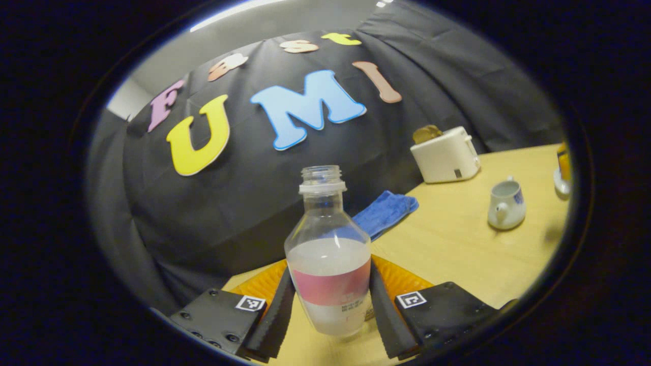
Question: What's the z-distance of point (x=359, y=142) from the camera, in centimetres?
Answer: 46.9 cm

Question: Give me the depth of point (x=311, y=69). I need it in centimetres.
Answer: 45.5 cm

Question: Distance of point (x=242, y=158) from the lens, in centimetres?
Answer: 43.5 cm

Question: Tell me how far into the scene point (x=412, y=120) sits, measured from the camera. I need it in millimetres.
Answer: 482 mm

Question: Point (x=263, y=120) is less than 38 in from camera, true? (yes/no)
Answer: yes

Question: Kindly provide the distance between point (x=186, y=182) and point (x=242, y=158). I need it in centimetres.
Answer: 25.9 cm

